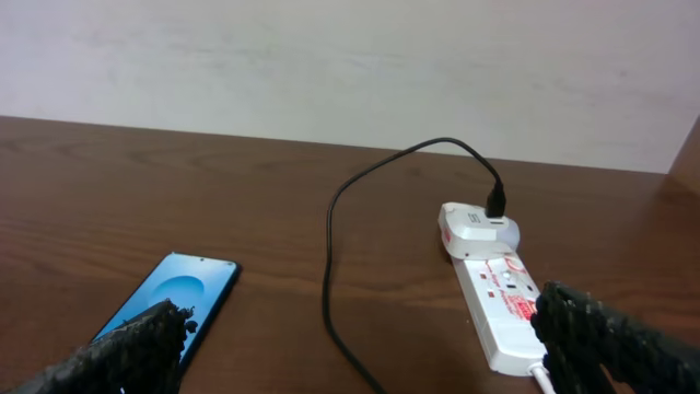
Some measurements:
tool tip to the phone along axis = 0.183 meters
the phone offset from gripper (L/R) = Left by 0.140 meters
